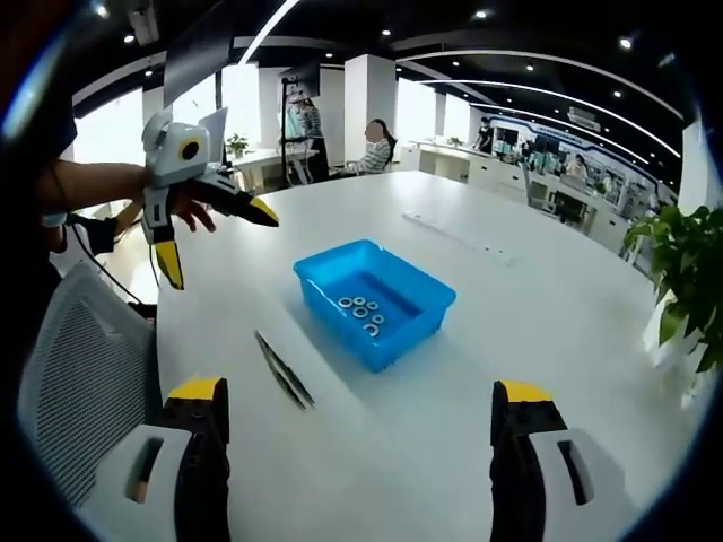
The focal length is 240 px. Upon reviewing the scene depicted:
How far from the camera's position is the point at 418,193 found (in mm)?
779

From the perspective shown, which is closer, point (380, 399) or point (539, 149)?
point (380, 399)

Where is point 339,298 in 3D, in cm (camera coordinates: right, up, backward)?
(-3.1, -3.0, -31.5)

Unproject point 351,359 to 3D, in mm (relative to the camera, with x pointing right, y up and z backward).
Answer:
(-12, -87, -239)

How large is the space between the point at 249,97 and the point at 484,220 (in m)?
4.14

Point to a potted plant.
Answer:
[684,277]

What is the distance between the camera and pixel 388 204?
65.4 cm

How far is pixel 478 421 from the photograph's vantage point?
17.3cm

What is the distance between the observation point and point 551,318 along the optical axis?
279 mm

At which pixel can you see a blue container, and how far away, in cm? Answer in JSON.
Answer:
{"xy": [373, 298], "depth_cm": 31.6}

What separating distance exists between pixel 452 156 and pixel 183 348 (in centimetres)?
341.1

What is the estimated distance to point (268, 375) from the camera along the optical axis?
0.21 meters

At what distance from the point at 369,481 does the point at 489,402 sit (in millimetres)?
136

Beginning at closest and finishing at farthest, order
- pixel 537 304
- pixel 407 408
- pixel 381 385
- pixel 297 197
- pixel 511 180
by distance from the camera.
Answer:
pixel 407 408 → pixel 381 385 → pixel 537 304 → pixel 297 197 → pixel 511 180

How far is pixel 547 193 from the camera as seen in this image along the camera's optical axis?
6.932ft

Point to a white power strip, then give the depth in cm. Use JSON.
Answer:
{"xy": [458, 236], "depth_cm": 49.4}

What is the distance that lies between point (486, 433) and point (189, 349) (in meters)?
0.34

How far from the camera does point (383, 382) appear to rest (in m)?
0.22

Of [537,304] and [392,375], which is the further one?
[537,304]

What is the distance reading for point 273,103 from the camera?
3019 millimetres
